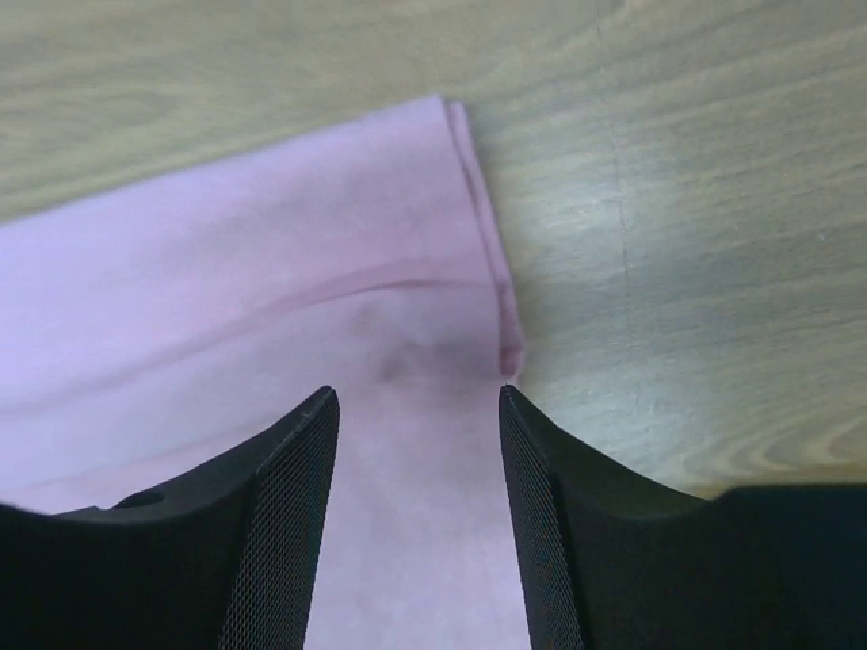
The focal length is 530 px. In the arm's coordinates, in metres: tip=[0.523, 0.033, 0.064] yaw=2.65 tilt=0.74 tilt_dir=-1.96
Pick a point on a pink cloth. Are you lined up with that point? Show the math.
Pink cloth: pixel (179, 305)
Where the gripper would land if lowered vertically: (432, 365)
Gap right in the image ≈ -0.094 m
Gap up in the image ≈ 0.022 m
Image right, in the arm's axes = (cos(yaw), sin(yaw)) = (cos(2.65), sin(2.65)) = (-0.882, 0.472)
Image up, in the arm's axes = (-sin(yaw), cos(yaw)) = (-0.472, -0.882)
Move = gap right × image right + gap up × image up = -0.094 × (-0.882, 0.472) + 0.022 × (-0.472, -0.882) = (0.073, -0.064) m
Goal = tip + move = (0.523, 0.033) + (0.073, -0.064) = (0.596, -0.031) m
Length of the move = √(0.073² + (-0.064)²) = 0.097 m
Lined up (within 0.02 m)? 0.097 ≥ 0.02, so no
